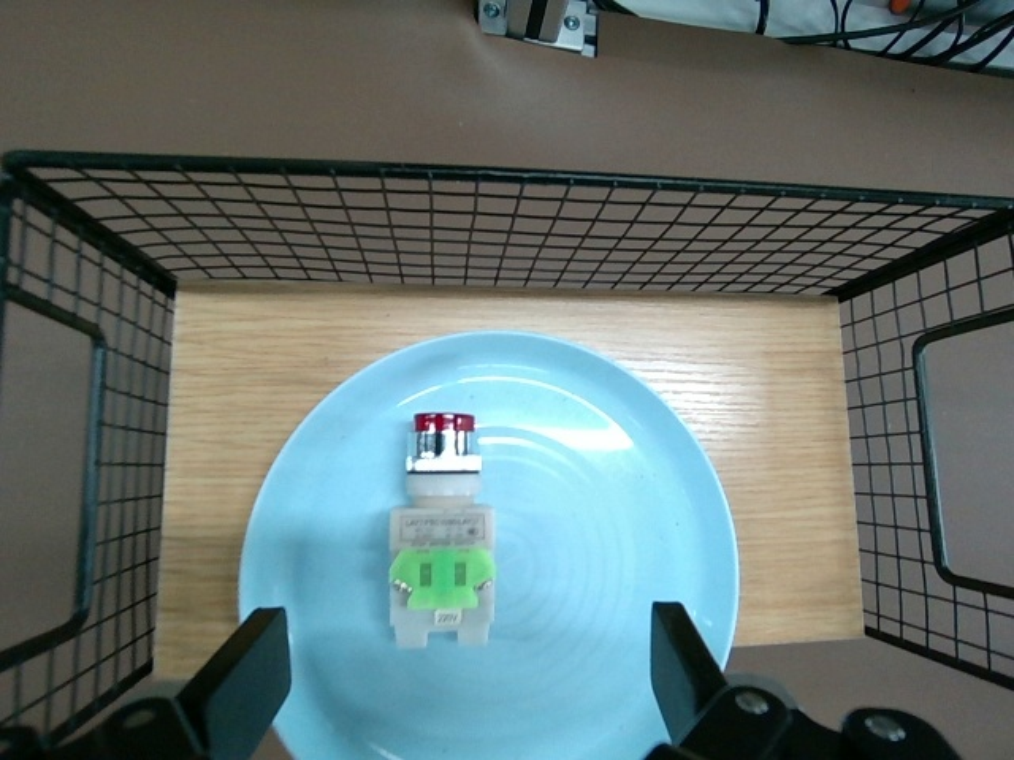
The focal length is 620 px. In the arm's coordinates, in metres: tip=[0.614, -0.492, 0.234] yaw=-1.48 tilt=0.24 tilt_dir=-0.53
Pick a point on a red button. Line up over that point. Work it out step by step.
Red button: pixel (439, 531)
Spot straight below the gripper: (462, 578)
Offset right in the picture: about -0.008 m
Offset up in the picture: about 0.017 m
Picture right, in the arm's axes = (cos(yaw), sin(yaw)) = (cos(-1.48), sin(-1.48)) = (0.091, -0.996)
Picture up, in the arm's axes = (-sin(yaw), cos(yaw)) = (0.996, 0.091)
Move = offset right * picture right + offset up * picture up = -0.008 * (0.091, -0.996) + 0.017 * (0.996, 0.091) = (0.016, 0.010) m
Goal = tip + move = (0.614, -0.492) + (0.016, 0.010) = (0.630, -0.482) m
Length of the move = sqrt(0.016^2 + 0.010^2) = 0.019 m
Lined up before moving (within 0.02 m)? 0.019 < 0.02, so yes
